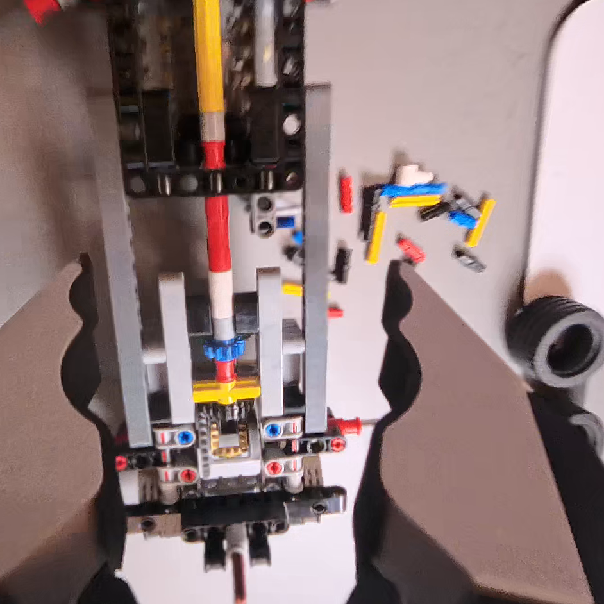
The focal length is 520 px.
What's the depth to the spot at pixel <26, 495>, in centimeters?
about 6.6 cm
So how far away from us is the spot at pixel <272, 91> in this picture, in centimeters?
about 15.7 cm
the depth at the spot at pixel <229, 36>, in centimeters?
about 16.0 cm
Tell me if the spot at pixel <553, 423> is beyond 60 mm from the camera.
yes
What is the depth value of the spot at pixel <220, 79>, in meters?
about 0.149 m
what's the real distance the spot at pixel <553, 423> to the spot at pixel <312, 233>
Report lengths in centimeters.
about 10.4 cm
